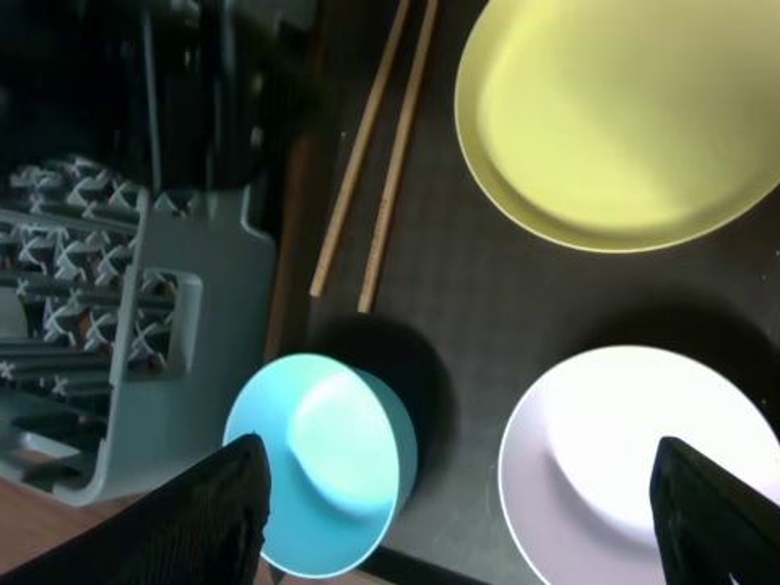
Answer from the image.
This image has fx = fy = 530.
Query: to reach the blue bowl at (330, 463) do the jaws go right?
Result: No.
Query: The blue bowl at (330, 463) — depth? Measure in inches. Reply in plain English.
Result: The distance from the camera to the blue bowl at (330, 463) is 13.1 inches.
